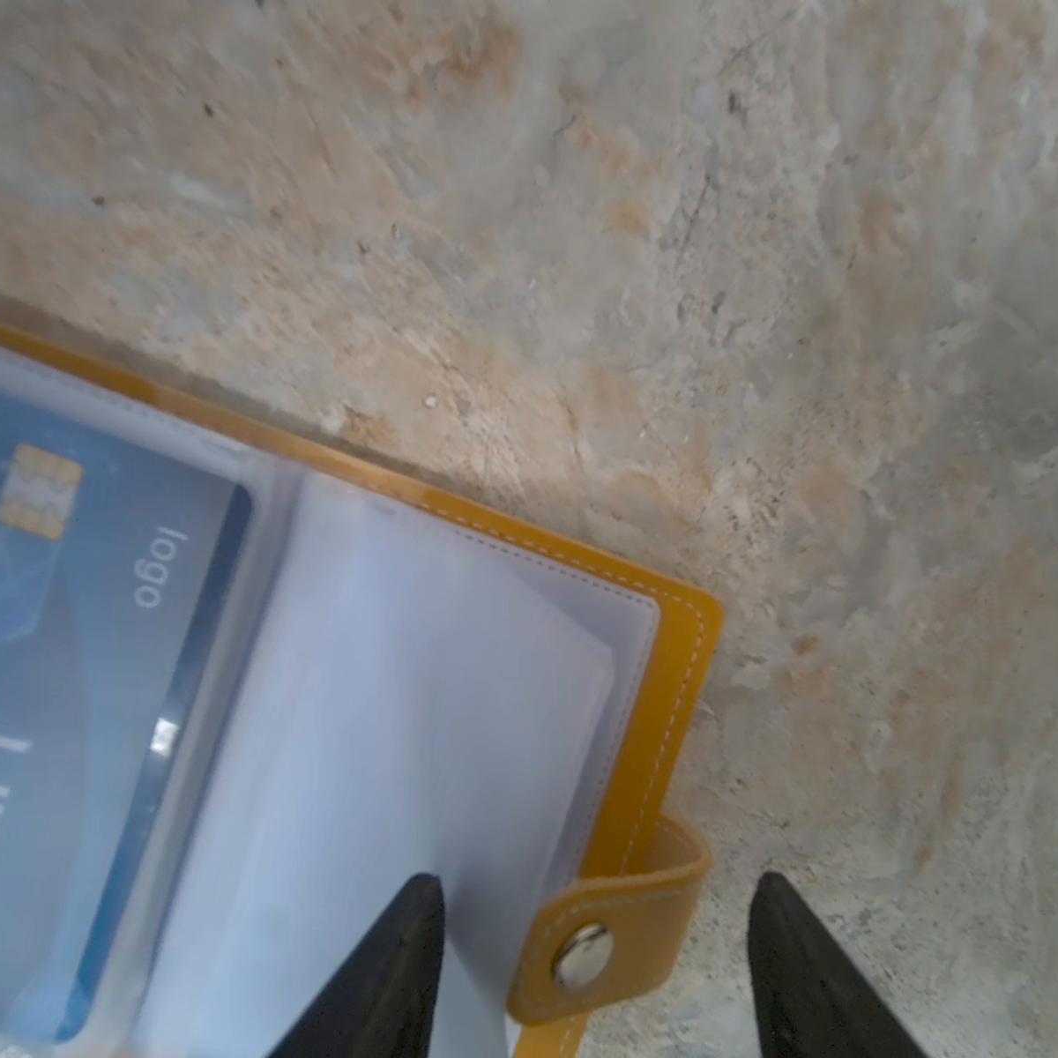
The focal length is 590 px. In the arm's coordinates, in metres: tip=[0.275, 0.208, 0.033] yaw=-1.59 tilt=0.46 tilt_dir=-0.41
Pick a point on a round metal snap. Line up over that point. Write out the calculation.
Round metal snap: at (583, 957)
Going straight down, the gripper lands at: (578, 911)
Offset right in the image ≈ 0.000 m
Offset up in the image ≈ -0.003 m
Image right, in the arm's axes = (cos(yaw), sin(yaw)) = (cos(-1.59), sin(-1.59)) = (-0.019, -1.000)
Image up, in the arm's axes = (-sin(yaw), cos(yaw)) = (1.000, -0.019)
Move = offset right × image right + offset up × image up = 0.000 × (-0.019, -1.000) + (-0.003) × (1.000, -0.019) = (-0.003, 0.000) m
Target = tip + move = (0.275, 0.208) + (-0.003, 0.000) = (0.272, 0.208) m
Length of the move = √((-0.003)² + 0.000²) = 0.003 m
Lined up to begin with (within 0.02 m)? 0.003 < 0.02, so yes
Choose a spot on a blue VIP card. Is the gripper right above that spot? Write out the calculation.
Blue VIP card: at (1, 560)
Going straight down, the gripper lands at: (578, 911)
Offset right in the image ≈ -0.081 m
Offset up in the image ≈ 0.052 m
Image right, in the arm's axes = (cos(yaw), sin(yaw)) = (cos(-1.59), sin(-1.59)) = (-0.019, -1.000)
Image up, in the arm's axes = (-sin(yaw), cos(yaw)) = (1.000, -0.019)
Move = offset right × image right + offset up × image up = -0.081 × (-0.019, -1.000) + 0.052 × (1.000, -0.019) = (0.054, 0.080) m
Target = tip + move = (0.275, 0.208) + (0.054, 0.080) = (0.329, 0.288) m
Length of the move = √(0.054² + 0.080²) = 0.097 m
Lined up (within 0.02 m)? 0.097 ≥ 0.02, so no
